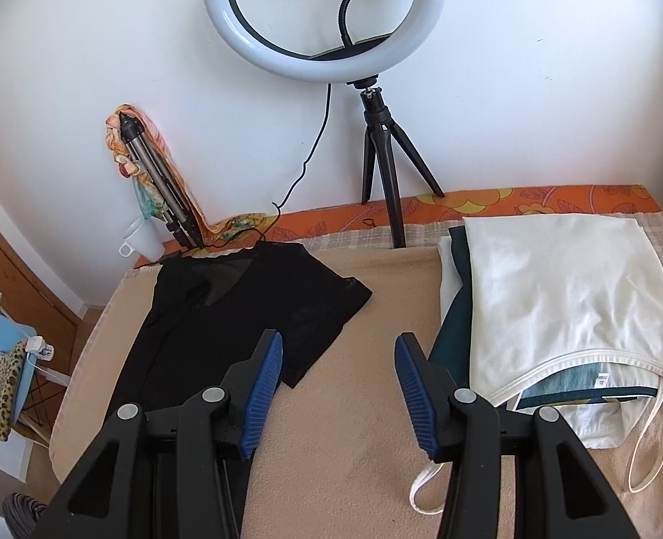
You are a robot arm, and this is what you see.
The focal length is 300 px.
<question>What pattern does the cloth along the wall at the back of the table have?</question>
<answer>It has a floral pattern on an orange background.</answer>
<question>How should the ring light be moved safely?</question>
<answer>Hold its stand and mind the cable</answer>
<question>How much distance separates the camera from the tripod located at (382,145)?</question>
<answer>about 32.2 cm</answer>
<question>Depth of the white mug located at (143,243) from the viewer?</question>
<answer>about 58.7 cm</answer>
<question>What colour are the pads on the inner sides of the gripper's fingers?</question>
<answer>Blue</answer>
<question>Could you work out the distance between the surface at (467,228) and the tripod located at (382,145)?</question>
<answer>about 14.3 cm</answer>
